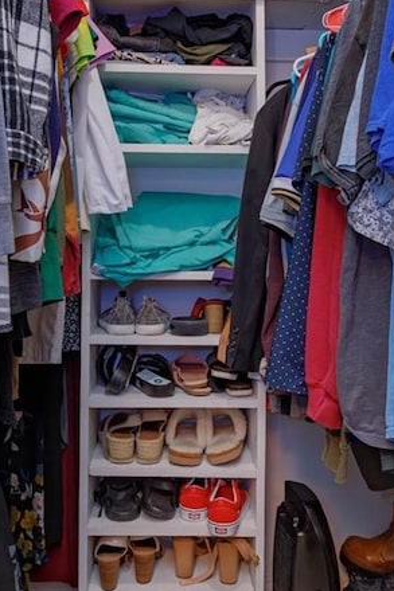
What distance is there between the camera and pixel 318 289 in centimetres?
114

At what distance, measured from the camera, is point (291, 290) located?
1253 millimetres

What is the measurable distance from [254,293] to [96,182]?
0.48m

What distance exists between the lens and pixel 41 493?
1.76 meters

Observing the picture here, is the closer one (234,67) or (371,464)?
(371,464)

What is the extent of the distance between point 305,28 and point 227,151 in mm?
576

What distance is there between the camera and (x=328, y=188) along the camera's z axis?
1111 mm

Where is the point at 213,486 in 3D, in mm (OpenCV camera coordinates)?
(45, 544, 1761)

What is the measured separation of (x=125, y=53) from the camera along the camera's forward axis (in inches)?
64.4

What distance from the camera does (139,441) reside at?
1.69 meters

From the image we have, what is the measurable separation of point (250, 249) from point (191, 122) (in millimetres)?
459

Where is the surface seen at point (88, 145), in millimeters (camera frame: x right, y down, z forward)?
(-272, -375, 1501)

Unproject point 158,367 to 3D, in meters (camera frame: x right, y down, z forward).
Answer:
(-0.12, 0.21, 1.80)

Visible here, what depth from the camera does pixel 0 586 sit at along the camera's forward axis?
128 cm

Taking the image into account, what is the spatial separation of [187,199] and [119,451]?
759mm

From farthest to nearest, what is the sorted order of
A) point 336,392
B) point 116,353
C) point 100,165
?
point 116,353, point 100,165, point 336,392

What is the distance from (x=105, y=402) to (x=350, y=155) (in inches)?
38.5

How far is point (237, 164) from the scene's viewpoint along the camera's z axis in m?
1.80

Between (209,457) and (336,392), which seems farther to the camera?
(209,457)

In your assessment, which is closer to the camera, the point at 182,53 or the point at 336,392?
the point at 336,392

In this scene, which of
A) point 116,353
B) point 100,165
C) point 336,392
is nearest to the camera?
point 336,392

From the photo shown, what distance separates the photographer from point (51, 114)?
1123 mm

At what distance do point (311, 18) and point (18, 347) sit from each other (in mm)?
1301
